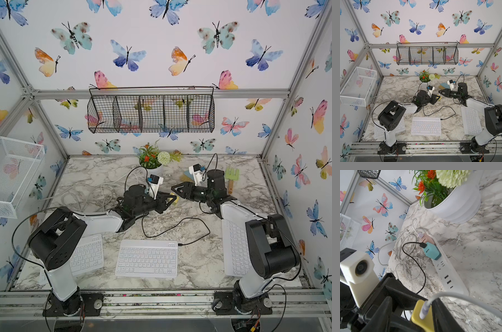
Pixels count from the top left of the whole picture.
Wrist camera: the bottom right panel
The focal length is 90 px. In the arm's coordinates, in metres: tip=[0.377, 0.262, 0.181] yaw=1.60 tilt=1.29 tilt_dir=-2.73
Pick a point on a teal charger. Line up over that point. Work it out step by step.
Teal charger: pixel (431, 252)
Where the gripper would land: (424, 304)
Offset right in the picture ≈ -0.045 m, ignoring height (the point only appears right of the landing spot because of the viewpoint)
Offset up in the picture ≈ 0.132 m
Picture right, in the arm's axes = (cos(yaw), sin(yaw)) = (cos(1.60), sin(1.60)) = (-0.029, 1.000)
Picture up, in the arm's axes = (-sin(yaw), cos(yaw)) = (-1.000, -0.029)
Move = offset right × picture right + offset up × picture up = -0.045 × (-0.029, 1.000) + 0.132 × (-1.000, -0.029) = (-0.131, -0.049) m
New position = tip + move = (0.377, 0.262) + (-0.131, -0.049) = (0.246, 0.213) m
Distance to move = √((-0.131)² + (-0.049)²) = 0.140 m
Already lined up (within 0.02 m)? 0.140 ≥ 0.02, so no
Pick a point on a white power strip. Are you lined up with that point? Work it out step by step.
White power strip: pixel (447, 271)
Where the gripper would land: (424, 304)
Offset right in the picture ≈ -0.032 m, ignoring height (the point only appears right of the landing spot because of the viewpoint)
Offset up in the picture ≈ 0.087 m
Picture right, in the arm's axes = (cos(yaw), sin(yaw)) = (cos(1.60), sin(1.60)) = (-0.029, 1.000)
Picture up, in the arm's axes = (-sin(yaw), cos(yaw)) = (-1.000, -0.029)
Move = offset right × picture right + offset up × picture up = -0.032 × (-0.029, 1.000) + 0.087 × (-1.000, -0.029) = (-0.086, -0.035) m
New position = tip + move = (0.377, 0.262) + (-0.086, -0.035) = (0.291, 0.227) m
Distance to move = √((-0.086)² + (-0.035)²) = 0.093 m
Lined up (within 0.02 m)? 0.093 ≥ 0.02, so no
